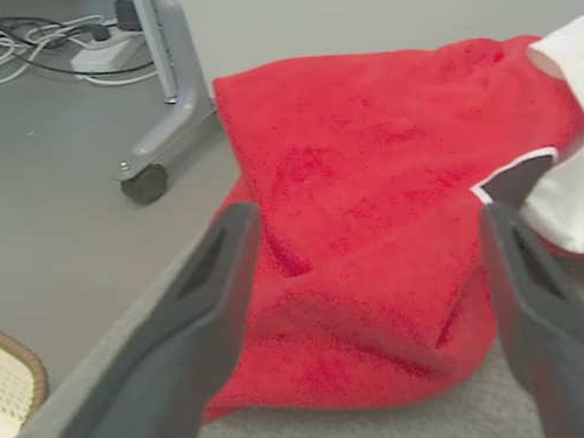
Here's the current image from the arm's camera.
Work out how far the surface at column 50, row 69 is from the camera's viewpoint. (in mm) 1525
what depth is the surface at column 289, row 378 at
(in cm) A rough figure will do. 18
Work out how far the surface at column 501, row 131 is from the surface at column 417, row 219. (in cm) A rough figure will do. 5
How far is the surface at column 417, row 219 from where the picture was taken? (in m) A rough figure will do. 0.18
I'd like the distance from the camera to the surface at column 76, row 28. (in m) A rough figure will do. 1.62
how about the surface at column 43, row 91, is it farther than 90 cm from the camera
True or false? True
